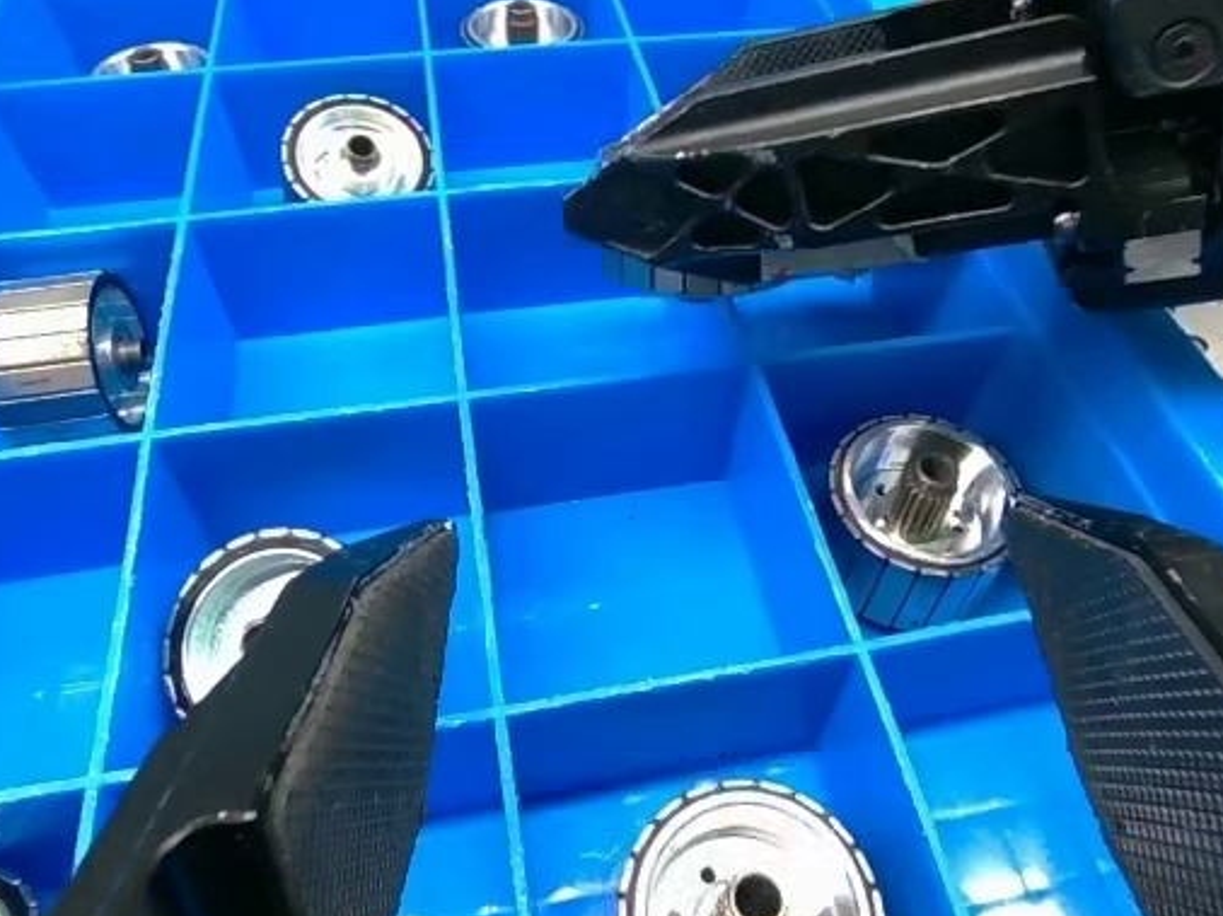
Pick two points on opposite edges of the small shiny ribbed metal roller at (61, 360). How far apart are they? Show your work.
True span ≈ 2.8 cm
Edges: (61, 276), (61, 426)
Apparent span = 426 − 276 = 150 px
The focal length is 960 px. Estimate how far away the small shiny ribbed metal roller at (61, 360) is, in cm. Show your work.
Depth = focal length × true span ÷ apparent span = 960 × 2.8 ÷ 150 = 17.9 cm
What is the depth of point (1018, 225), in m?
0.134
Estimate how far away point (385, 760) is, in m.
0.078
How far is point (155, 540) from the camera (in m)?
0.152
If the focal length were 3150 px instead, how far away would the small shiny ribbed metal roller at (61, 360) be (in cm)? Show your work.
Depth = focal length × true span ÷ apparent span = 3150 × 2.8 ÷ 150 = 58.8 cm
